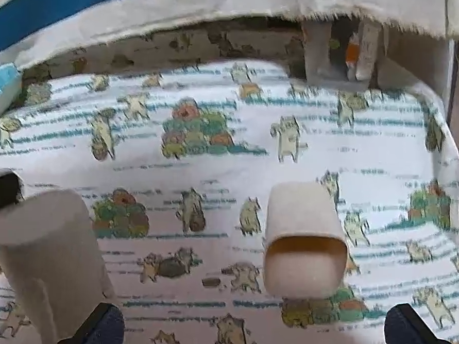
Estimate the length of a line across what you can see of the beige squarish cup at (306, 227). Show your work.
Physical size ~ 11.4 cm
Edge pixels: (304, 299), (308, 182)
Size in pixels = sqrt((308 - 304)**2 + (299 - 182)**2) = 117 px
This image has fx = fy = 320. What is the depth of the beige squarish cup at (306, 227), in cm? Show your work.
Distance = focal length * physical size / size in pixels = 320 * 11.4 / 117 = 31.2 cm
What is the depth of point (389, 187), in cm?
36.8
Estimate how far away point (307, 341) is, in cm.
22.7
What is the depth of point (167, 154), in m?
0.321
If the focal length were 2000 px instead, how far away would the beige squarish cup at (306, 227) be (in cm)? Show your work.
Distance = focal length * physical size / size in pixels = 2000 * 11.4 / 117 = 194.9 cm
